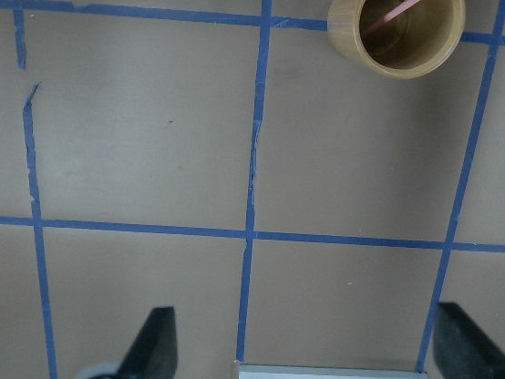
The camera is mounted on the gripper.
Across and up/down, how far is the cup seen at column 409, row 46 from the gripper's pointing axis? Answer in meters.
0.114 meters to the right, 0.135 meters up
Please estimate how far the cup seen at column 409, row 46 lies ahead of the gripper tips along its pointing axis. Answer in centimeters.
24.2 centimeters
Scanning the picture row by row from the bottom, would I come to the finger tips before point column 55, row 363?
no
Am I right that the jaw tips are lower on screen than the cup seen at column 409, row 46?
yes
